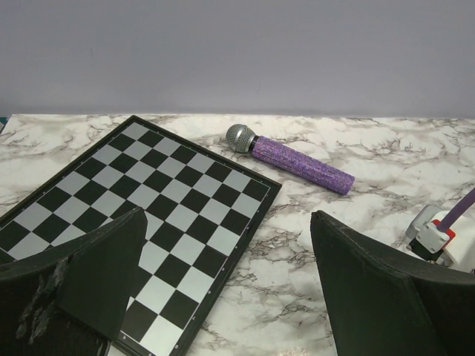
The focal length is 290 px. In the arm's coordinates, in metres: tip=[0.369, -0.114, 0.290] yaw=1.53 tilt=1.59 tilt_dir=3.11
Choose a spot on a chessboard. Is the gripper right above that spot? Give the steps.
Chessboard: at (205, 203)
Spot straight below the gripper: (208, 341)
Gap right in the image ≈ -0.019 m
Gap up in the image ≈ 0.187 m
Image right, in the arm's axes = (cos(yaw), sin(yaw)) = (cos(1.53), sin(1.53)) = (0.041, 0.999)
Image up, in the arm's axes = (-sin(yaw), cos(yaw)) = (-0.999, 0.041)
Move = gap right × image right + gap up × image up = -0.019 × (0.041, 0.999) + 0.187 × (-0.999, 0.041) = (-0.188, -0.011) m
Target = tip + move = (0.369, -0.114) + (-0.188, -0.011) = (0.181, -0.125) m
Distance to move = √((-0.188)² + (-0.011)²) = 0.188 m
Lined up (within 0.02 m)? 0.188 ≥ 0.02, so no
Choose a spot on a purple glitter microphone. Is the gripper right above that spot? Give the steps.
Purple glitter microphone: at (241, 139)
Spot straight below the gripper: (208, 341)
Gap right in the image ≈ 0.035 m
Gap up in the image ≈ 0.317 m
Image right, in the arm's axes = (cos(yaw), sin(yaw)) = (cos(1.53), sin(1.53)) = (0.041, 0.999)
Image up, in the arm's axes = (-sin(yaw), cos(yaw)) = (-0.999, 0.041)
Move = gap right × image right + gap up × image up = 0.035 × (0.041, 0.999) + 0.317 × (-0.999, 0.041) = (-0.315, 0.048) m
Target = tip + move = (0.369, -0.114) + (-0.315, 0.048) = (0.054, -0.066) m
Distance to move = √((-0.315)² + 0.048²) = 0.319 m
Lined up (within 0.02 m)? 0.319 ≥ 0.02, so no
